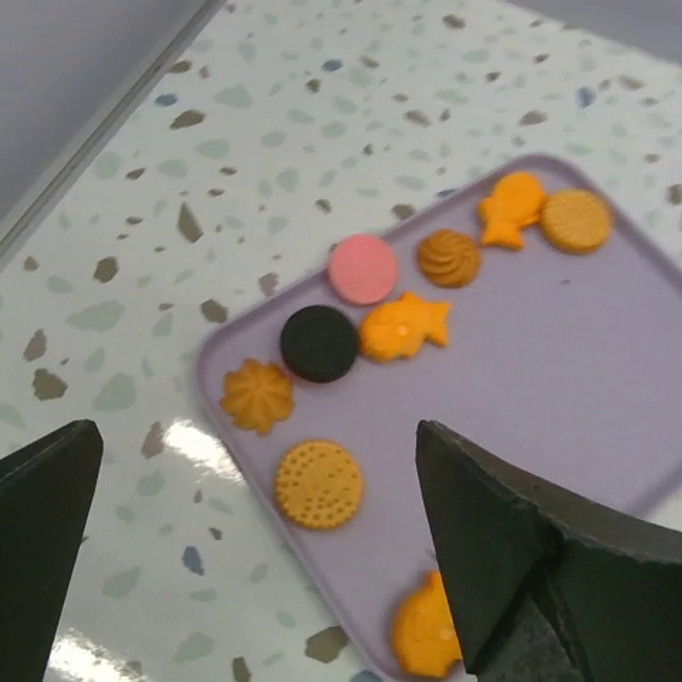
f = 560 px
<question>need width of the swirl near x=449, y=256
Use inches.</question>
<answer>around 1.5 inches</answer>
<question>Work out how far the lilac tray near x=584, y=368 is from the camera's viewpoint. Use inches.</question>
<answer>around 13.2 inches</answer>
